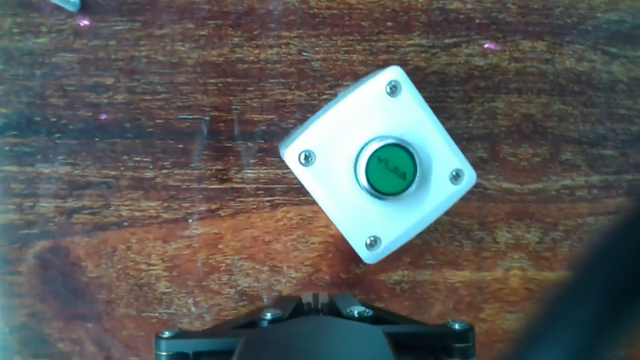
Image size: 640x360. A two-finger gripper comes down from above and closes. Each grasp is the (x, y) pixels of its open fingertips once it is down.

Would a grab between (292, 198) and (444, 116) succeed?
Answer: Yes

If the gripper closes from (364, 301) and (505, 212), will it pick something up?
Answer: No

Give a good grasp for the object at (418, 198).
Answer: [[305, 219], [442, 109]]

